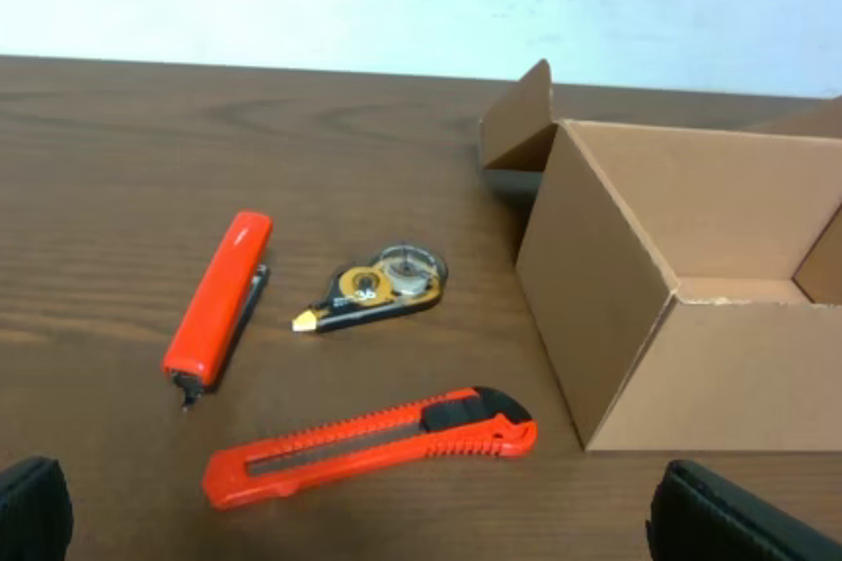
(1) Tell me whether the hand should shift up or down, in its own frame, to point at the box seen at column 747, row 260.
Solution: Shift down.
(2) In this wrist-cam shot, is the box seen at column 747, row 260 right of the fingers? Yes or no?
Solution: Yes.
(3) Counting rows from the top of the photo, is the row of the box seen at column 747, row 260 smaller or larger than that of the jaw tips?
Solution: The row number is smaller for the box seen at column 747, row 260.
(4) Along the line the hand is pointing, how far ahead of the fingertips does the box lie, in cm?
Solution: About 28.6 centimeters along the axis.
